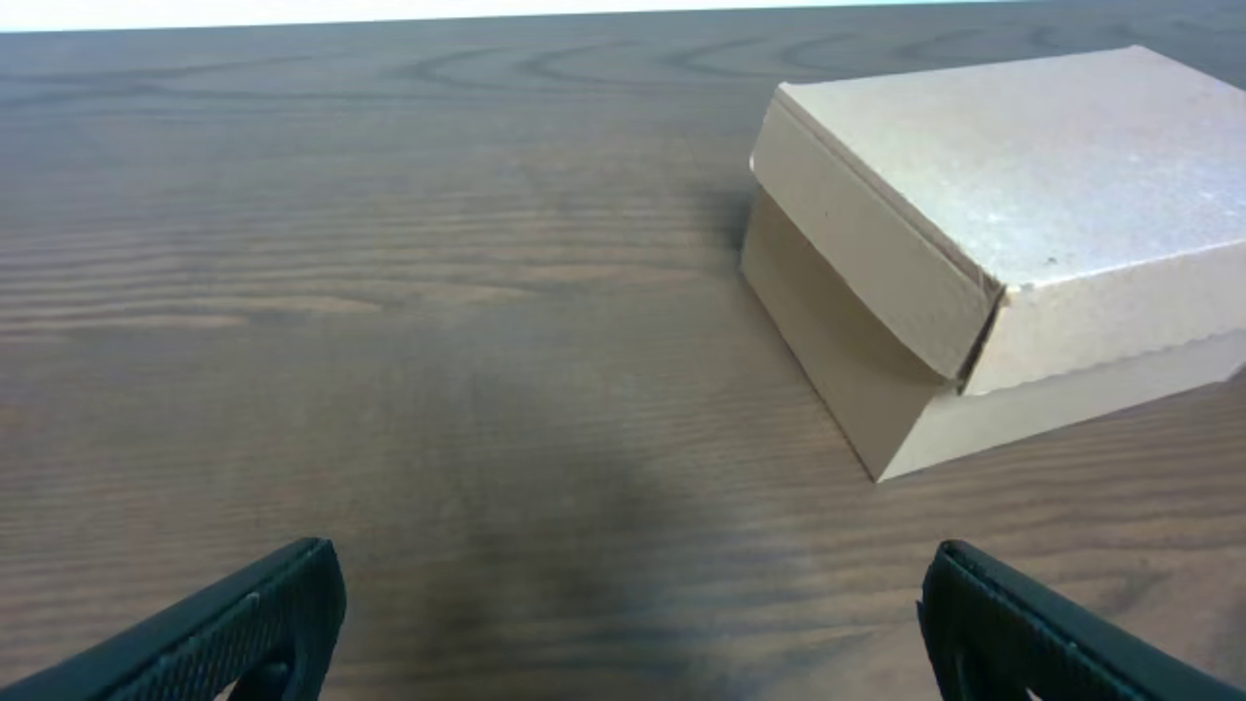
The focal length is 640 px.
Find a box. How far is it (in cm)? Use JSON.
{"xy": [993, 263], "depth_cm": 17.4}
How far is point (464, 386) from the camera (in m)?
0.273
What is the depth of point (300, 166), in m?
0.379
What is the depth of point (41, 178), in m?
0.361
